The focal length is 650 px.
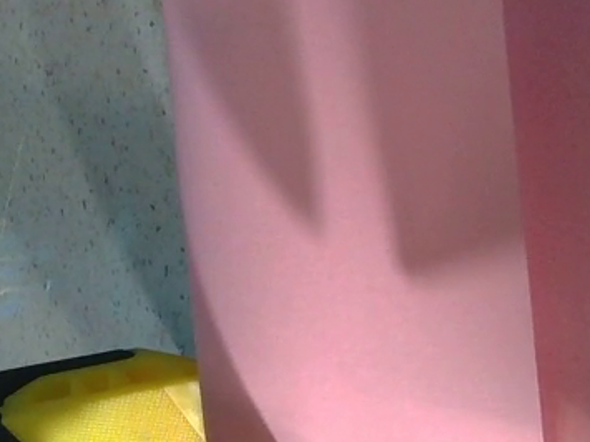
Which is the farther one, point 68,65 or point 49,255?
point 49,255

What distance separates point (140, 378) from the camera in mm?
185

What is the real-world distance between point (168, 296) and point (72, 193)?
0.090 m

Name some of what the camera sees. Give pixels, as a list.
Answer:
- pink paper (354,190)

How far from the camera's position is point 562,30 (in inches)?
4.08

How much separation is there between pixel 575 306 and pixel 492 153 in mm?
30

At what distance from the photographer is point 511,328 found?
111 mm

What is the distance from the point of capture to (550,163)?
106 millimetres

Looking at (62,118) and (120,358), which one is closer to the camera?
(120,358)

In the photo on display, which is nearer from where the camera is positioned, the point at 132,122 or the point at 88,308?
the point at 132,122

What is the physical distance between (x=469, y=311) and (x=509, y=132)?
32 millimetres

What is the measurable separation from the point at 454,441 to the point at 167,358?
0.331 ft

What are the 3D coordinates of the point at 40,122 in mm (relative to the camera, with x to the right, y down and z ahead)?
(-112, -43, 316)

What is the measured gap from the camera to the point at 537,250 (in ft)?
0.358

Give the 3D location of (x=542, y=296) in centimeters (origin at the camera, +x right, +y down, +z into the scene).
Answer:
(4.3, 1.3, 10.9)

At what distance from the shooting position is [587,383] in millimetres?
102

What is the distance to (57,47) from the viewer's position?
0.289 metres

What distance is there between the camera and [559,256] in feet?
0.346
